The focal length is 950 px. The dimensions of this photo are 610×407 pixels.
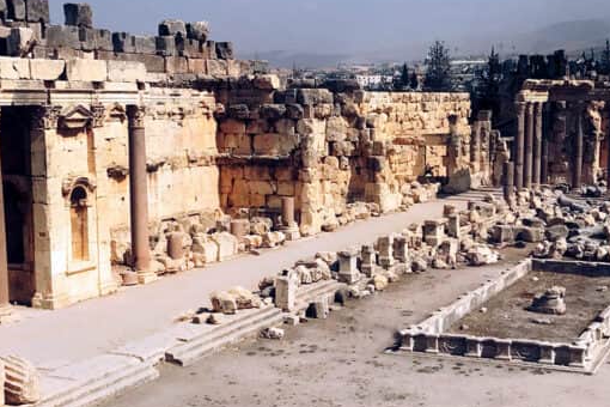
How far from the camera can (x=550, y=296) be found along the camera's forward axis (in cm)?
1939

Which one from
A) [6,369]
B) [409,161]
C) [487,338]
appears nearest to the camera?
[6,369]

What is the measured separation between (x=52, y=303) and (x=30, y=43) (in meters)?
5.62

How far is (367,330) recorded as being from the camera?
57.6 ft

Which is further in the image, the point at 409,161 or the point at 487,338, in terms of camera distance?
the point at 409,161

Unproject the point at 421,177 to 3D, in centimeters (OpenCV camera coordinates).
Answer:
(461, -101, 3758)

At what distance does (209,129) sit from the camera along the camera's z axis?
27.2 meters

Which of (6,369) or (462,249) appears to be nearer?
(6,369)

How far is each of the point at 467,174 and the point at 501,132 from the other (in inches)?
307

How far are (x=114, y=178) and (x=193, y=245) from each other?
2.44 m

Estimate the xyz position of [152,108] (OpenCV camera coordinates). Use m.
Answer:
(-3.88, -2.41, 24.57)

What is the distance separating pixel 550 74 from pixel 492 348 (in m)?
27.7

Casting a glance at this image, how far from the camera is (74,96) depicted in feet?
61.0

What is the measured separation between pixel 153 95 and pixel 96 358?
1107cm

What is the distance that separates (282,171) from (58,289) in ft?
31.9

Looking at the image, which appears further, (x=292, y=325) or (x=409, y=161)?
(x=409, y=161)

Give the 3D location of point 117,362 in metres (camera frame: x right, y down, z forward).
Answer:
(-2.92, 2.47, 14.85)

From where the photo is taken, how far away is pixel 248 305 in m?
18.0

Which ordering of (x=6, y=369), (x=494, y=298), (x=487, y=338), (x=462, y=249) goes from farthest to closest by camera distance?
1. (x=462, y=249)
2. (x=494, y=298)
3. (x=487, y=338)
4. (x=6, y=369)

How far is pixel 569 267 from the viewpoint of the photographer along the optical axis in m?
23.2

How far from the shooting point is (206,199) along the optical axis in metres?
27.0

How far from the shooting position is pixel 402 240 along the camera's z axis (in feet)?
76.9

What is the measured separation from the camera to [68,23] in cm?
2770
